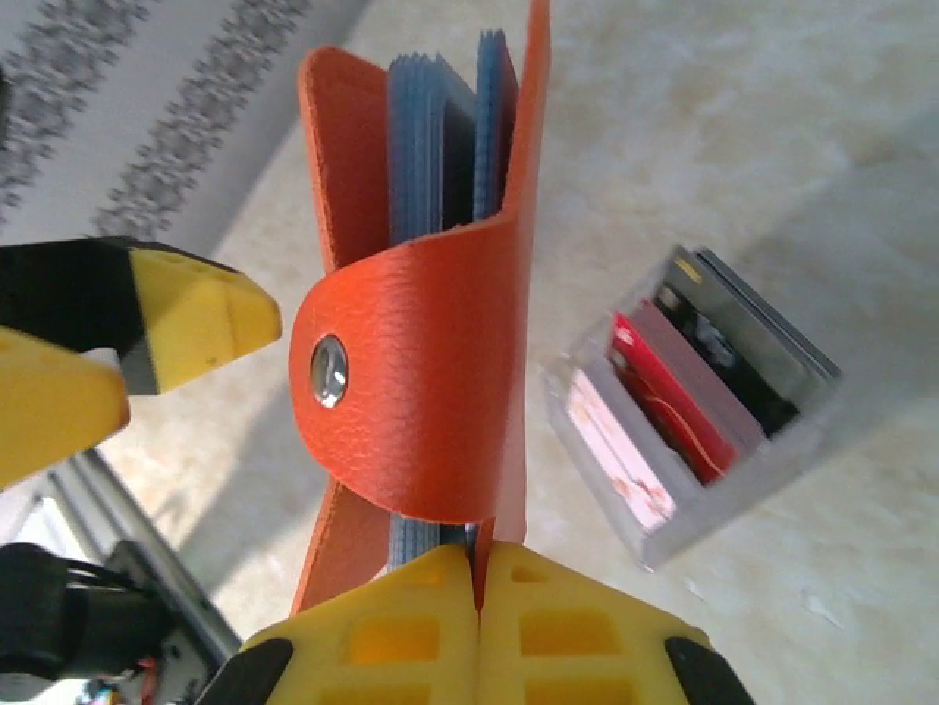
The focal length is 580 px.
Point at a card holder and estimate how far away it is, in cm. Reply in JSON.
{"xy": [421, 439], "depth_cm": 7.0}
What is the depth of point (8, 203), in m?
0.578
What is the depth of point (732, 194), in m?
0.351
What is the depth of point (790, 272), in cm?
31.4
